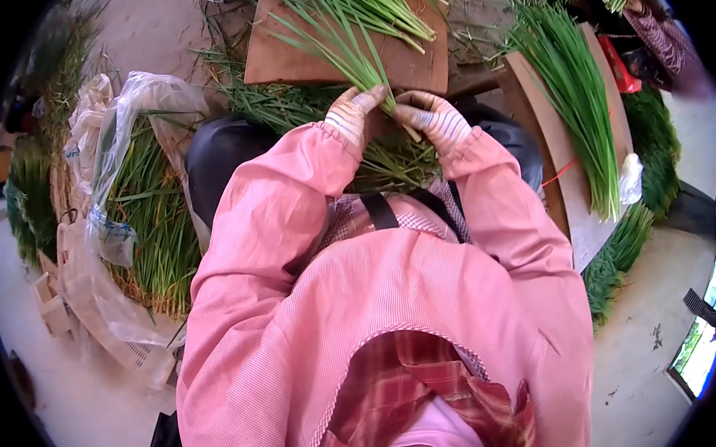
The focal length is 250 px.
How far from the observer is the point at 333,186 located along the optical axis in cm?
28.3

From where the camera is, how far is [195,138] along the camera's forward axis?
27.2 cm

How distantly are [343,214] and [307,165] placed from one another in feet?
0.492

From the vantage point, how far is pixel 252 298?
215 mm

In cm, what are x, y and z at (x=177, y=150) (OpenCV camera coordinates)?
(-38.1, -15.3, 39.6)

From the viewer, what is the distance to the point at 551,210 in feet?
1.550

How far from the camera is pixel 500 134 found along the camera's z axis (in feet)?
1.118

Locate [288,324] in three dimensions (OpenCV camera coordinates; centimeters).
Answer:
(-4.6, 6.7, 14.9)

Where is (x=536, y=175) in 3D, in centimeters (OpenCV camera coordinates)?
(30.4, -8.1, 33.1)

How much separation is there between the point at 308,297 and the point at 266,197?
13.3cm

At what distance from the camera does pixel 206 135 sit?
26.4cm

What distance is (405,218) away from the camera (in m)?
0.329

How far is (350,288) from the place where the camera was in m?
0.211

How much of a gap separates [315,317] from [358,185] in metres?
0.385

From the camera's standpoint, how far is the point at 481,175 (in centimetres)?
27.0
